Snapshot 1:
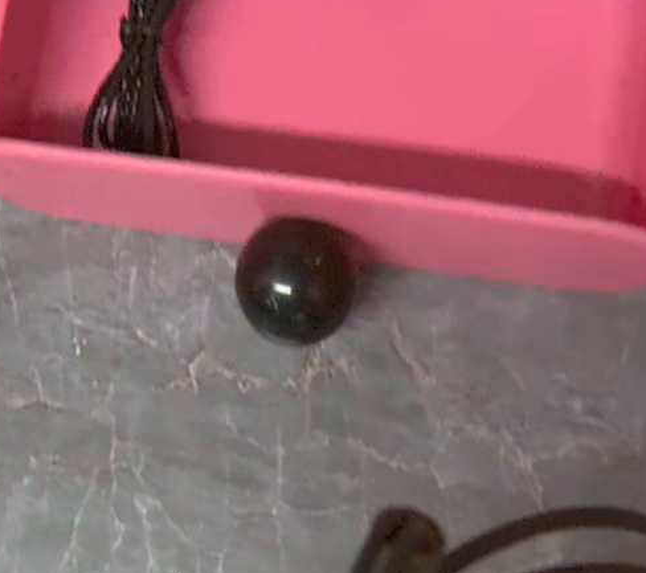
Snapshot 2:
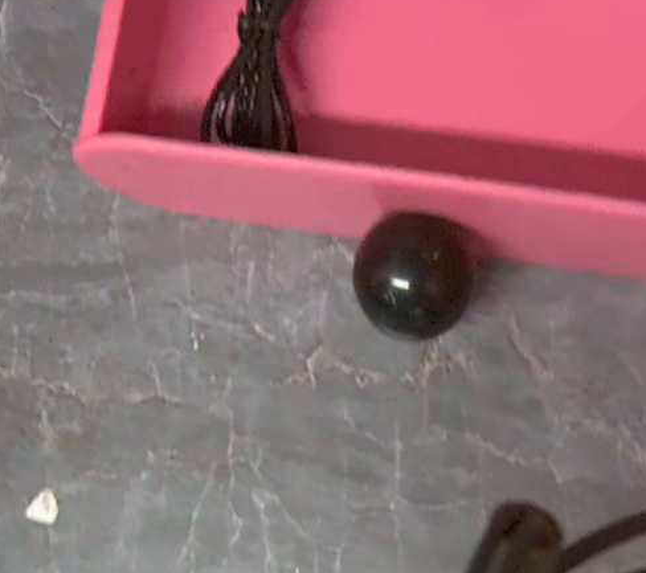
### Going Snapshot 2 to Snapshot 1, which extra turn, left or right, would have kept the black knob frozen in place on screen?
left

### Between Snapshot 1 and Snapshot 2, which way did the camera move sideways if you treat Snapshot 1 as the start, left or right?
left

